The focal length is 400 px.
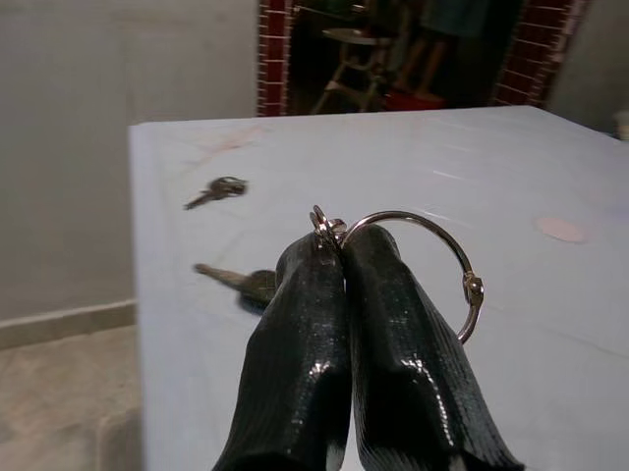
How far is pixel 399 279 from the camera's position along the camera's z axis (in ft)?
0.239

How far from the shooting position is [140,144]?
18.91 inches

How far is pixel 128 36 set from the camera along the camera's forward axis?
84.0 cm

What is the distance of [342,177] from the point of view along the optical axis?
0.441m

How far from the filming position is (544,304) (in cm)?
28.7

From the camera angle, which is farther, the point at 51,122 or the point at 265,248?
the point at 51,122

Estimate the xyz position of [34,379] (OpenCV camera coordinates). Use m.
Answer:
(-0.687, 0.366, 0.992)

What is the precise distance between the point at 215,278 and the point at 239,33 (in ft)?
2.573

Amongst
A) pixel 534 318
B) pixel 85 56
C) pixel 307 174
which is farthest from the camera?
pixel 85 56

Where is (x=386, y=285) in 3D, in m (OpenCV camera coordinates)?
(0.013, 0.009, 0.071)

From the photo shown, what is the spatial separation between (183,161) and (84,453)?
77.3 centimetres

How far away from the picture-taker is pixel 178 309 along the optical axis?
0.254 m

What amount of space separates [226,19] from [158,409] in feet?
2.896

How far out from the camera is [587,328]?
270 mm

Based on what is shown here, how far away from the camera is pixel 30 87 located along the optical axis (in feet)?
2.742

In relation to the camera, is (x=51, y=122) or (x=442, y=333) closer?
(x=442, y=333)

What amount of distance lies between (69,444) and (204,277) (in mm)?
860
